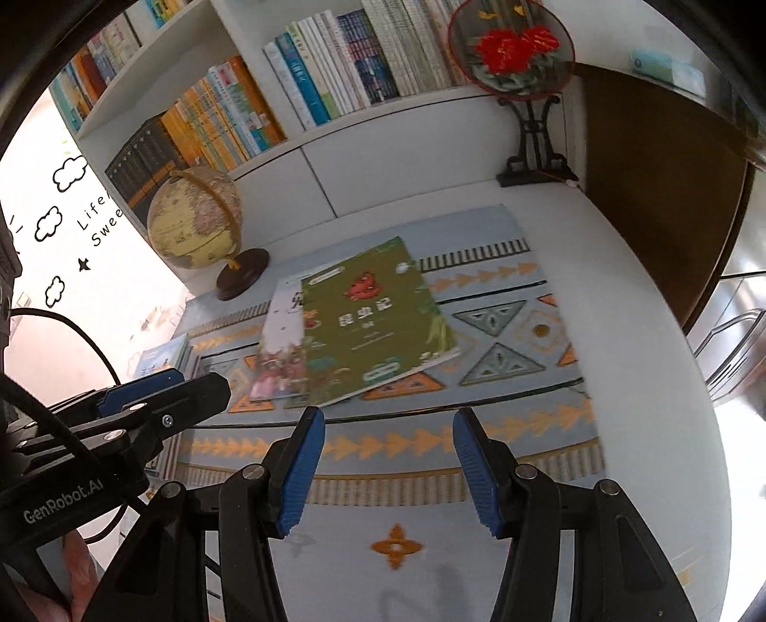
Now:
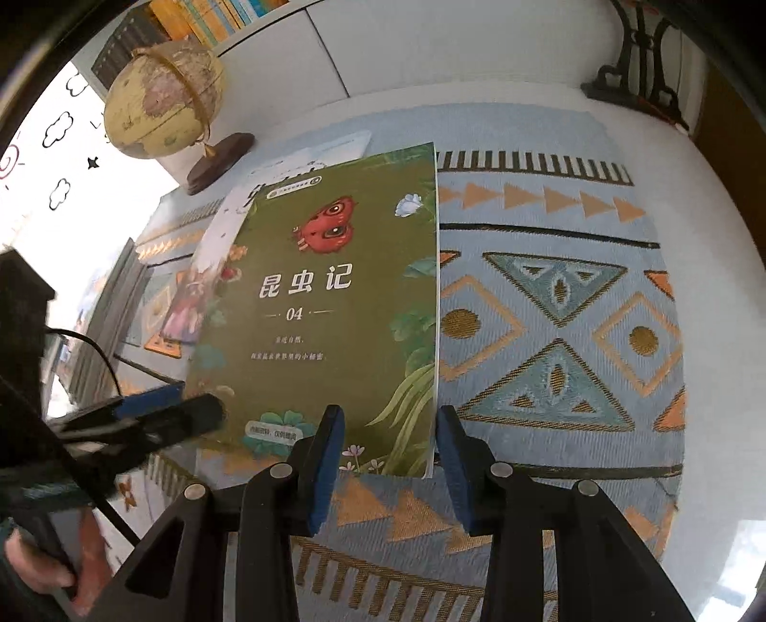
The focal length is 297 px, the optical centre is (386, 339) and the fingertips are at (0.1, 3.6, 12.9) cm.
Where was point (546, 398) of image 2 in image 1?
[497, 368]
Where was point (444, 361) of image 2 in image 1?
[446, 364]
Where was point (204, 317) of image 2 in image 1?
[291, 379]
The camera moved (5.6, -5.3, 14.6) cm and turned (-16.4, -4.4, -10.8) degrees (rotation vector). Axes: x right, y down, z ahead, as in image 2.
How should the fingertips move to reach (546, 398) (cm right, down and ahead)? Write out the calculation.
Same point in image 1: (497, 368)
Lens distortion: noticeable, but triangulation still works here
Without the rotation = (497, 368) rotated by (16.4, 4.4, 10.8) degrees = (525, 306)
Disparity in y = 306 − 398 = -92 px
Pixels from centre = 306 − 339 = -33 px
Depth = (focal length × move down − pixels from centre × move ahead) ÷ disparity = (297 × (-5.3) − (-33) × 14.6) ÷ (-92) = (-1574.1 − (-481.8)) ÷ (-92) = -1092.3 ÷ (-92) = 11.9 cm
Right of the camera ≈ 7.3 cm
Down from the camera ≈ 2.7 cm
From the fingertips = (right, down, depth) − fingertips = (7.3, 2.7, 11.9) − (0.1, 3.6, 12.9) = (7.2, -0.9, -1.0) cm
Between the fingers? no
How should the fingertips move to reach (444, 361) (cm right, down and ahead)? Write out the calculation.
Same point in image 1: (446, 364)
Lens distortion: small
Without the rotation = (446, 364) rotated by (16.4, 4.4, 10.8) degrees = (473, 292)
Disparity in y = 292 − 361 = -69 px
Pixels from centre = 292 − 339 = -47 px
Depth = (focal length × move down − pixels from centre × move ahead) ÷ disparity = (297 × (-5.3) − (-47) × 14.6) ÷ (-69) = (-1574.1 − (-686.2)) ÷ (-69) = -887.9 ÷ (-69) = 12.9 cm
Right of the camera = (x − centre x) × depth ÷ focal length = (444 − 386) × 12.9 ÷ 297 = 2.5 cm
Down from the camera = (y − centre y) × depth ÷ focal length = (361 − 339) × 12.9 ÷ 297 = 1.0 cm
From the fingertips = (right, down, depth) − fingertips = (2.5, 1.0, 12.9) − (0.1, 3.6, 12.9) = (2.4, -2.6, 0.0) cm
Between the fingers? no
